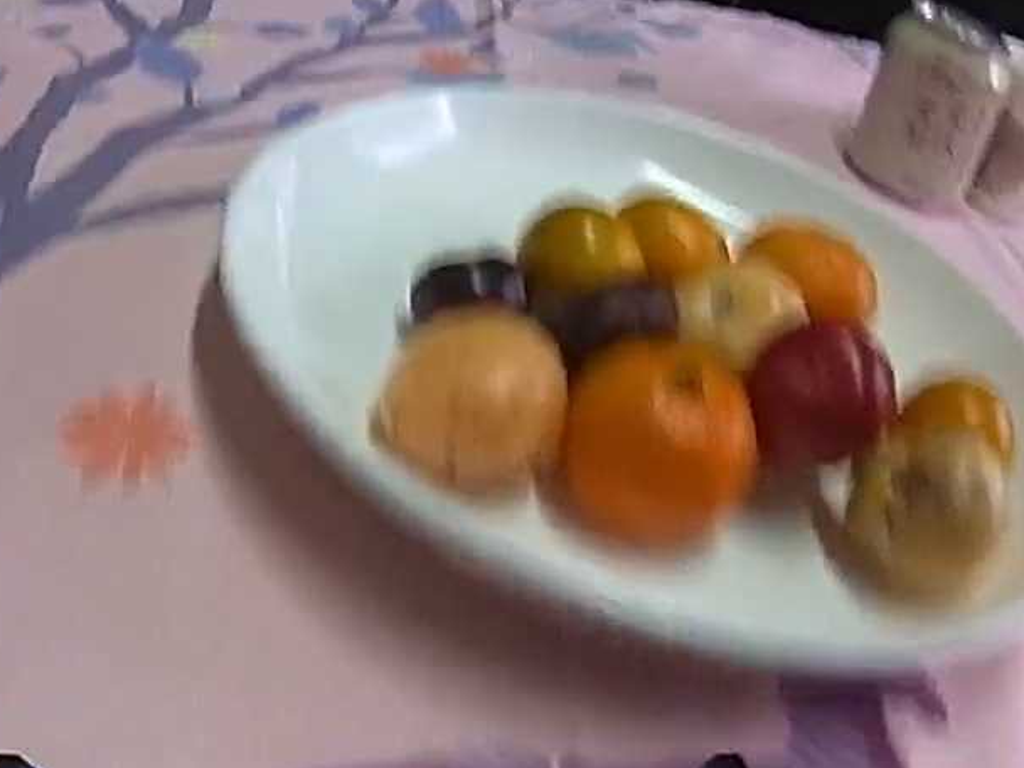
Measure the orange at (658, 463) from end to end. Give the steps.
Physical span: about 4.6 cm
Edge pixels: (646, 548), (676, 341)
Span in the image = sqrt((676 - 646)^2 + (548 - 341)^2) = 209 px
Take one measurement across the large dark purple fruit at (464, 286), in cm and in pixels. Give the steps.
Physical span: about 2.9 cm
Edge pixels: (412, 293), (524, 280)
Span in the image = sqrt((524 - 412)^2 + (293 - 280)^2) = 113 px
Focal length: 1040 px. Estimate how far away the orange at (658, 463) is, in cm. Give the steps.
Depth = focal length * physical span / span in the image = 1040 * 4.6 / 209 = 22.9 cm
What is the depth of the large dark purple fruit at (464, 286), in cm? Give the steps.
Depth = focal length * physical span / span in the image = 1040 * 2.9 / 113 = 26.7 cm
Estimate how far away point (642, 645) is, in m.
0.223
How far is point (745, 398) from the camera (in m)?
0.226
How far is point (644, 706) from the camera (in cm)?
21.2
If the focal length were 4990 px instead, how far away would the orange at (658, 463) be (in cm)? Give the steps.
Depth = focal length * physical span / span in the image = 4990 * 4.6 / 209 = 109.8 cm
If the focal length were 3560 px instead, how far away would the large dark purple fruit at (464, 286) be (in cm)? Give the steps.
Depth = focal length * physical span / span in the image = 3560 * 2.9 / 113 = 91.4 cm
